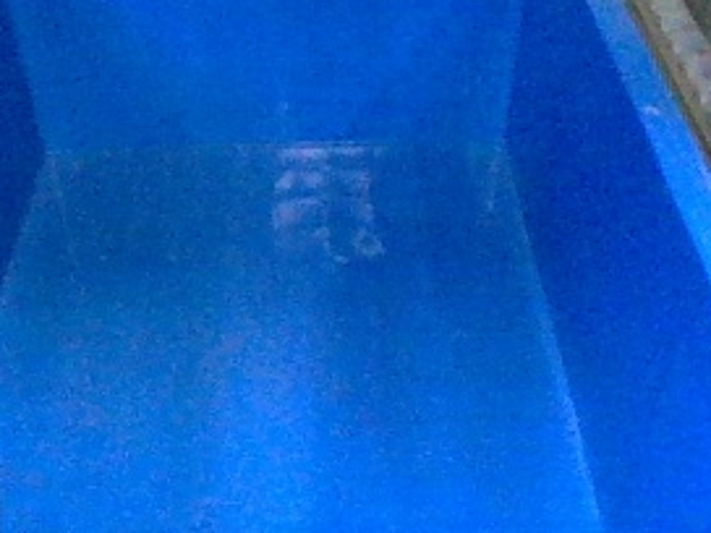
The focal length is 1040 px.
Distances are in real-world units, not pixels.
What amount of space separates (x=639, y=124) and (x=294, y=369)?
224mm

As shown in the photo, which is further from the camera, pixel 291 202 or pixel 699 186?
pixel 291 202

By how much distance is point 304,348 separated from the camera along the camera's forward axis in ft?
1.891

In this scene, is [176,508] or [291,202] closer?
[176,508]

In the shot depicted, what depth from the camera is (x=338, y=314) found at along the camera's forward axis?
59.9 cm

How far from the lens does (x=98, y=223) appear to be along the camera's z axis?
669 millimetres

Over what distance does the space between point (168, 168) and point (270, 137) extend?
74 millimetres

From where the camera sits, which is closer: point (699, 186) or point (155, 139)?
point (699, 186)

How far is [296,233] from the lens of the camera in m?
0.657

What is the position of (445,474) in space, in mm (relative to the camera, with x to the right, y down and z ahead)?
(44, 102, 509)

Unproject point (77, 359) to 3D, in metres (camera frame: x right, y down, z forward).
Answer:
(-0.154, 0.051, 0.571)

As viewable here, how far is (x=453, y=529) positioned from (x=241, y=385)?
0.461 feet

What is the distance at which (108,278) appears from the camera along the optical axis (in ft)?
2.055

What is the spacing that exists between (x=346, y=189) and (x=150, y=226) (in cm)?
13.1

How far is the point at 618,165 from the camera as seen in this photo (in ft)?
1.589

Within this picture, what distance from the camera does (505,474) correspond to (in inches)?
20.01

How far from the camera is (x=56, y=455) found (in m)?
0.518

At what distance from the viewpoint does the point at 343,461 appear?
515 millimetres

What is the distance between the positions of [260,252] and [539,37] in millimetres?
212

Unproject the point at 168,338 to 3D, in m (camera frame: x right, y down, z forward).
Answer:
(-0.105, 0.041, 0.584)

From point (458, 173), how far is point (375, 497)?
0.899 feet
